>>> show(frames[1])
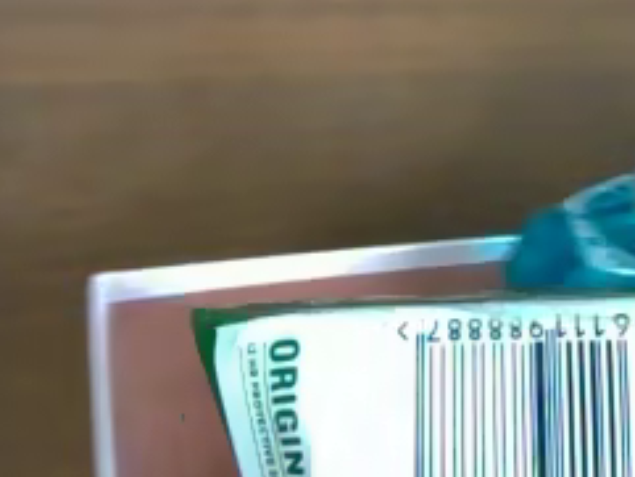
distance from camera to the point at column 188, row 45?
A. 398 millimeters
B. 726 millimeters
A.
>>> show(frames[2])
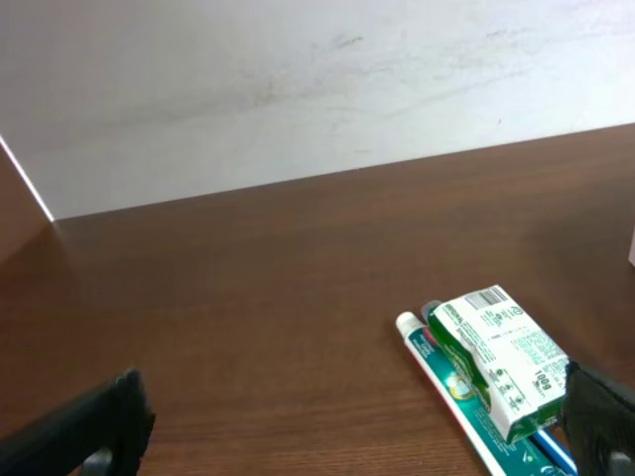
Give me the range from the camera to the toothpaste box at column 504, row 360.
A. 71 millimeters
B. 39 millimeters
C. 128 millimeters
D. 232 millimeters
D.
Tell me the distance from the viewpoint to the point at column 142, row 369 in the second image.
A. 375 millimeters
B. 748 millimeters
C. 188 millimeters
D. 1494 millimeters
A.
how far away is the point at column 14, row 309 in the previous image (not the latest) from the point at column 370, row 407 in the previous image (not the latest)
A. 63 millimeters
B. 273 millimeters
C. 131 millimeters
B.
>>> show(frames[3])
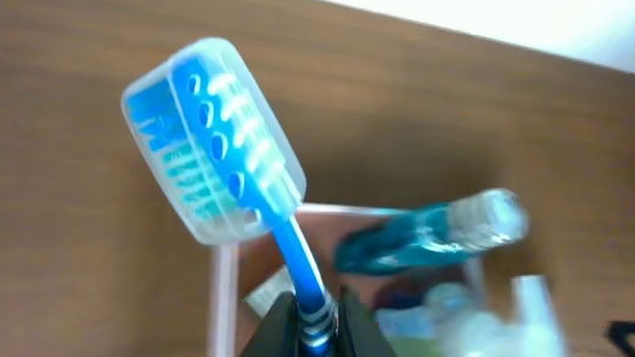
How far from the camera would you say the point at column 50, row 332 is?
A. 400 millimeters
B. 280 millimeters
B.
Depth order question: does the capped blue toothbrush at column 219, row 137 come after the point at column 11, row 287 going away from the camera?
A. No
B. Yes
A.
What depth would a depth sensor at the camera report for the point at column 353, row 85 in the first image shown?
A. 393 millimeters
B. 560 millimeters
A.
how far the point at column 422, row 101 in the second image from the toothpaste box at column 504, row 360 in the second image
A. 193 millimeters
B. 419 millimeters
B.
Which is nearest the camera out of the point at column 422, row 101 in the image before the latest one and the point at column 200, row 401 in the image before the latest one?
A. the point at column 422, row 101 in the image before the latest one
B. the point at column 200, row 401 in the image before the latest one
B.
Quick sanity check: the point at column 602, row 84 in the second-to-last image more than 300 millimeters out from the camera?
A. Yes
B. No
A.
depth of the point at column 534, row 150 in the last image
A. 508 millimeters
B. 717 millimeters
A.
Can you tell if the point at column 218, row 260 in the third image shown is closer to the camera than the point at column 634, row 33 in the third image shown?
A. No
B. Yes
B.
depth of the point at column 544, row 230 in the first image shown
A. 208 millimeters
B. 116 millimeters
A.
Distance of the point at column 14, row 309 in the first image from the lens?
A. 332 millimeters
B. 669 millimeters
A.
